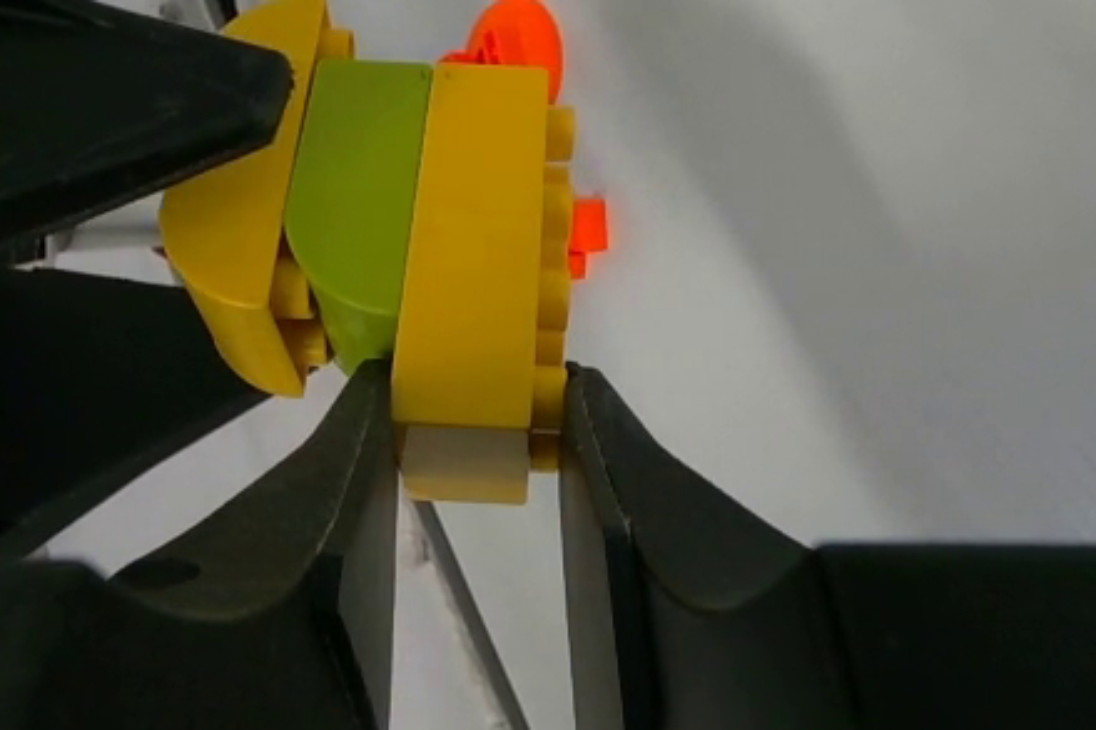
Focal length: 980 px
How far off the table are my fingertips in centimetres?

12.3 centimeters

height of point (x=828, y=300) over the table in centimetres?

0.0 centimeters

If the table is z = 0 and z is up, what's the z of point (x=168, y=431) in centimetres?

14.9 centimeters

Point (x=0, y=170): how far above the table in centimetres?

18.6 centimeters

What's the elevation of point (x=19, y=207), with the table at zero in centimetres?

18.4 centimeters

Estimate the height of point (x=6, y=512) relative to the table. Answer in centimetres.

17.5 centimeters

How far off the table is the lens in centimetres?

21.5 centimeters

